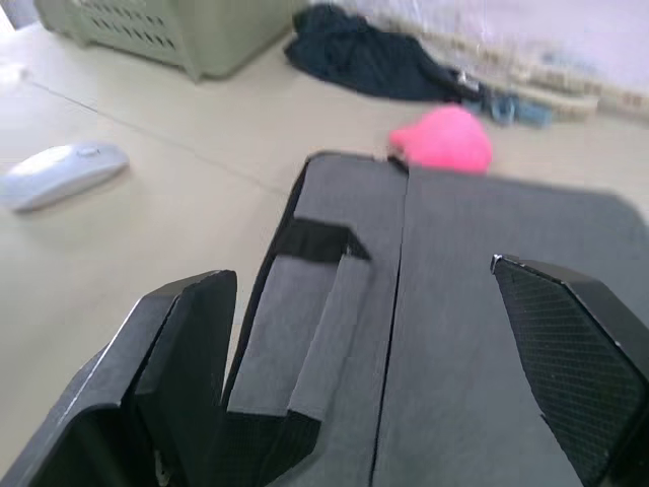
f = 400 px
**How far apart are the spot at (41, 61) and the bag at (456, 304) in real space, point to point (m)? Answer in JSON.**
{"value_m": 0.622}

**What's the range from the camera to the spot at (548, 340) (m)? Answer in JSON.**
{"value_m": 0.079}

**Depth reading at the spot at (305, 222) (m)? Answer in JSON.**
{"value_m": 0.292}

**how far away is the bag at (456, 304) from the camera in this shot
Use m. Answer in JSON.**
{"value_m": 0.258}

**Am I right that the spot at (41, 61) is closer to the camera than the spot at (526, 327), or not? Answer in JSON.**
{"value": false}

**does the spot at (268, 71) sit closer to the lens than the spot at (407, 136) does
Answer in JSON.**
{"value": false}

**Give me the range from the camera to the spot at (310, 27). Use m. Answer in JSON.**
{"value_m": 0.534}

